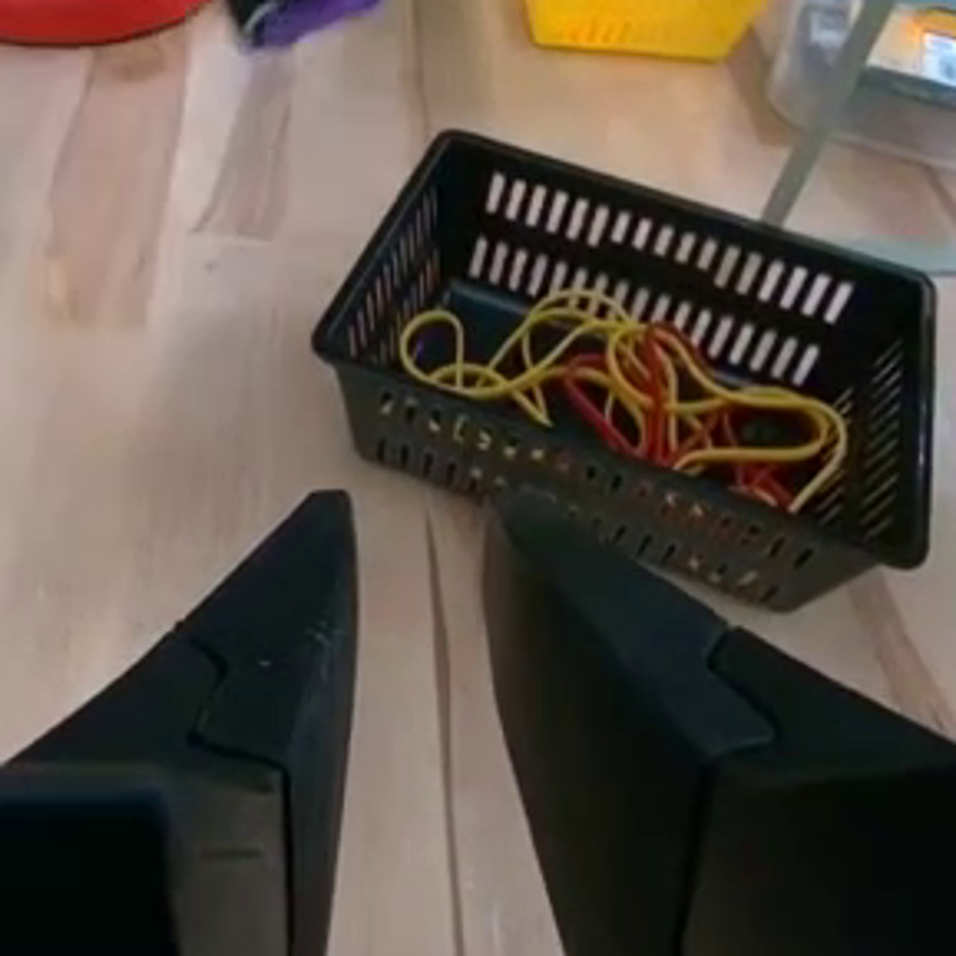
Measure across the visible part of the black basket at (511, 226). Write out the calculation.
Real size ~ 15.5 cm
Edge pixels: (344, 284), (928, 466)
Size in pixels = sqrt((928 - 344)**2 + (466 - 284)**2) = 612 px
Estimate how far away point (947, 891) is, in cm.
4.0
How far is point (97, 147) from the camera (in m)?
0.411
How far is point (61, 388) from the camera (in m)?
0.329
